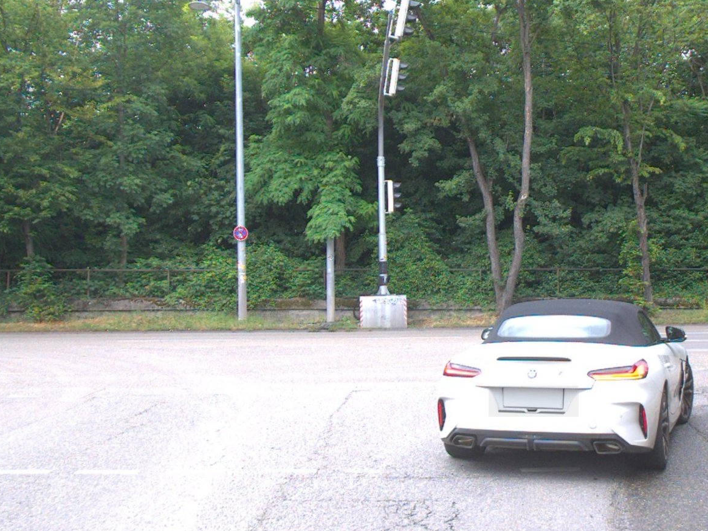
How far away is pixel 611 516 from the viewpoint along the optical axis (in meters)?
6.37

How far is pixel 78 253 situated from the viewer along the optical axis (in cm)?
3344

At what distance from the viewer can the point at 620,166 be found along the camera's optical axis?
30733mm

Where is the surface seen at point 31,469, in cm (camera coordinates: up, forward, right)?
(-159, 826, -262)

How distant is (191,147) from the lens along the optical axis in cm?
3842

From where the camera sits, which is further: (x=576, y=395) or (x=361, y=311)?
(x=361, y=311)

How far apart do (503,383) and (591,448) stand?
0.80 m

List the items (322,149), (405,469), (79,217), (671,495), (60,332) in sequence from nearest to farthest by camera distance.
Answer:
(671,495), (405,469), (60,332), (322,149), (79,217)

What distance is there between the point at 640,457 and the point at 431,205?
1089 inches

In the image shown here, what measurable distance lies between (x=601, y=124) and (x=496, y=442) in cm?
2854

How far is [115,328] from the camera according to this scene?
29972 mm

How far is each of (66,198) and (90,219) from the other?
5.41 feet

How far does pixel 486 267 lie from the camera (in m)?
31.7

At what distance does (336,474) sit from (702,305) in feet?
82.5

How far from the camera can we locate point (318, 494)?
715cm

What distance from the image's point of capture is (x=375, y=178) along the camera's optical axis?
35.7 meters

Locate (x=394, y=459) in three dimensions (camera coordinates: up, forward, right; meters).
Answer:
(-1.59, 8.42, 0.35)

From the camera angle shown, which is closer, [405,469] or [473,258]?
[405,469]

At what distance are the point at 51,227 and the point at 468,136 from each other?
14.1m

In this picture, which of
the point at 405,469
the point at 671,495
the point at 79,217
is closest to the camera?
the point at 671,495

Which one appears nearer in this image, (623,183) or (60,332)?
(60,332)

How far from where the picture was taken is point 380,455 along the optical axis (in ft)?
28.6

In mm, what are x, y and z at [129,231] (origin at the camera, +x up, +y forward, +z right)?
(993, 31478, -6966)
